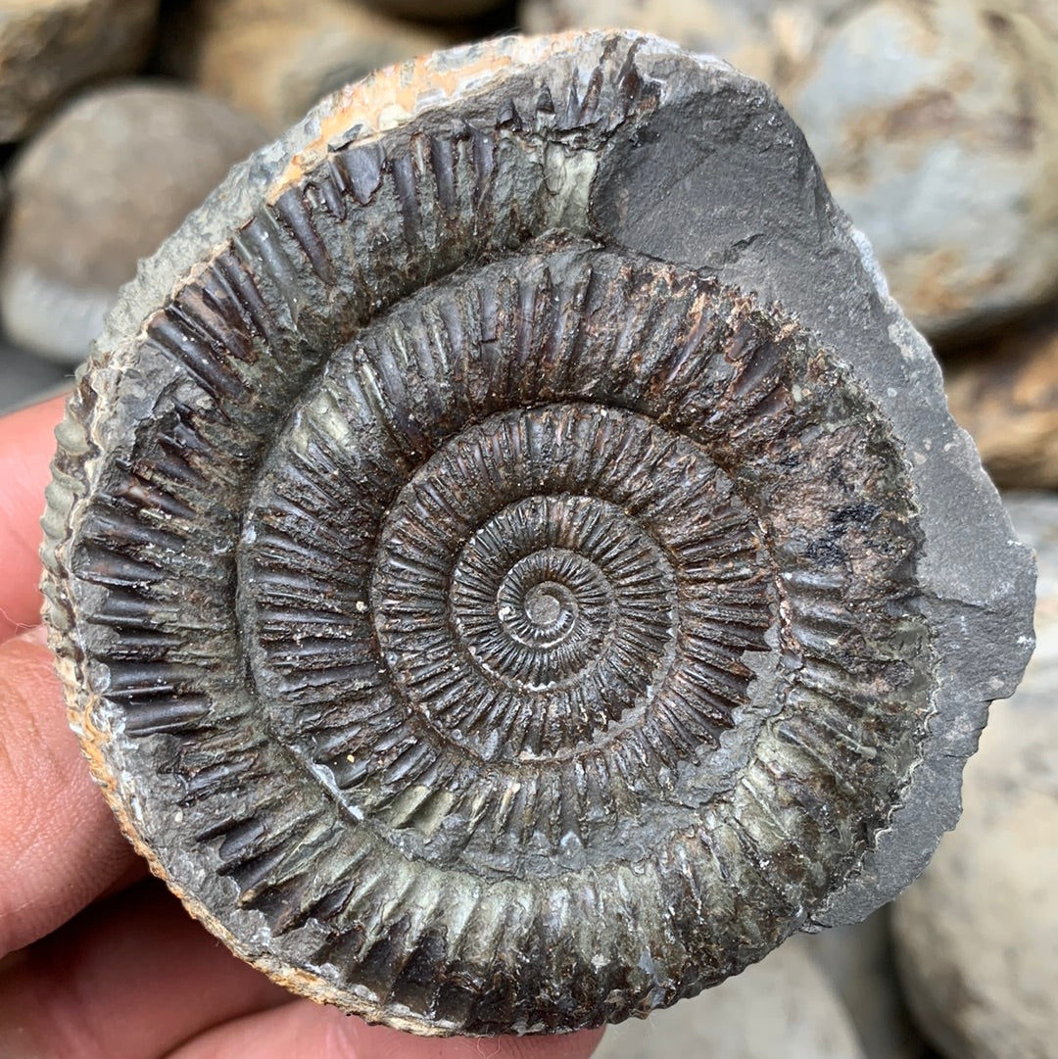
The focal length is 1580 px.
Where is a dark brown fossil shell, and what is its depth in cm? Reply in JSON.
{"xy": [527, 546], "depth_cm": 11.9}
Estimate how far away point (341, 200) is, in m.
0.115
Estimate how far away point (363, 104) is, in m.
0.120
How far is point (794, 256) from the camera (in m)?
0.124
